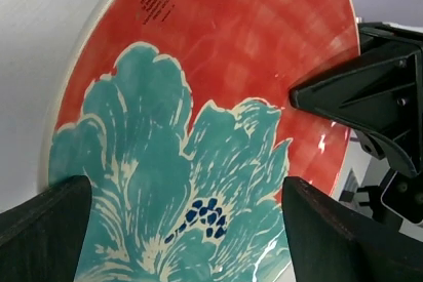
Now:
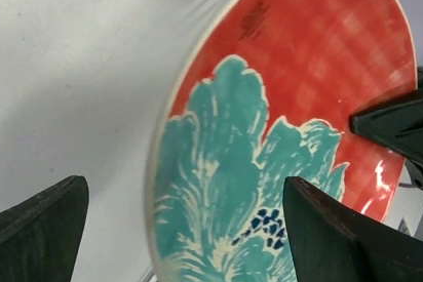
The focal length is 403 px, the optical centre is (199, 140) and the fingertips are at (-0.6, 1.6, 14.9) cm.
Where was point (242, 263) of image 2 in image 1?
[179, 258]
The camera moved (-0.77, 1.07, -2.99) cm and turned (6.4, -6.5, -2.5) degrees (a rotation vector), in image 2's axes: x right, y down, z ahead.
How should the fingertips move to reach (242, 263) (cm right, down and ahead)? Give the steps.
Same point in image 1: (179, 258)
Lens distortion: small
With the camera's turn undone = (179, 258) rotated by (-6.4, 6.5, 2.5) degrees = (219, 309)
Shift in y = 309 - 263 = 46 px
Pixels from centre = 309 - 140 = 169 px
Depth = (focal length · move down - pixels from centre · move ahead) / shift = (403 · 1.07 - 169 · (-2.99)) / 46 = (431.21 - (-505.31)) / 46 = 936.52 / 46 = 20.4 cm
Right of the camera = (x - centre x) · depth / focal length = (242 - 199) · 20.4 / 403 = 2.2 cm
Down from the camera = (y - centre y) · depth / focal length = (263 - 140) · 20.4 / 403 = 6.2 cm
From the fingertips = (right, down, depth) - fingertips = (2.2, 6.2, 20.4) - (-0.6, 1.6, 14.9) = (2.8, 4.6, 5.5) cm
Between the fingers? no
